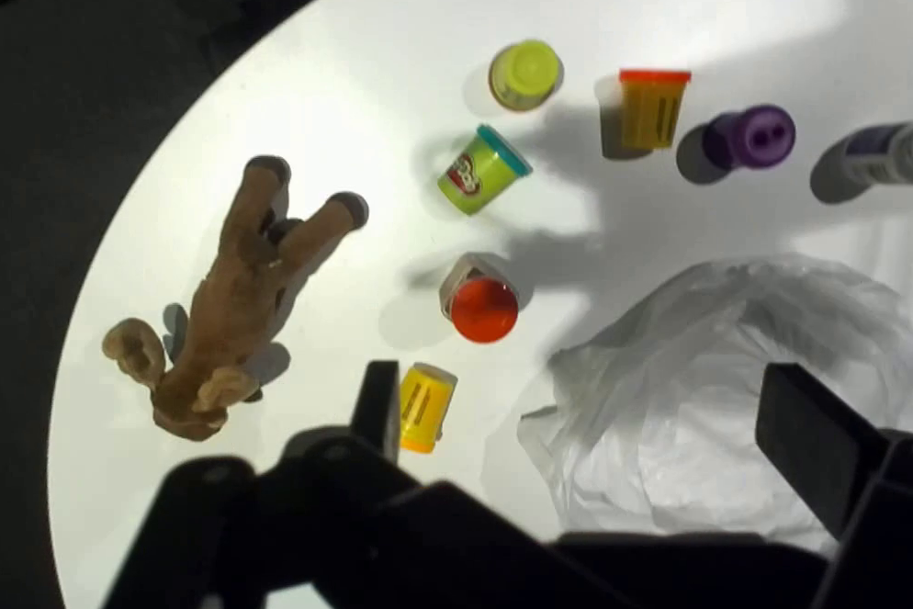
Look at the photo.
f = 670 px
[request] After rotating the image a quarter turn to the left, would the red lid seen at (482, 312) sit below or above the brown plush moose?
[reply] above
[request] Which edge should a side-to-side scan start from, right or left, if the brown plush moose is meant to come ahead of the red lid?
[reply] left
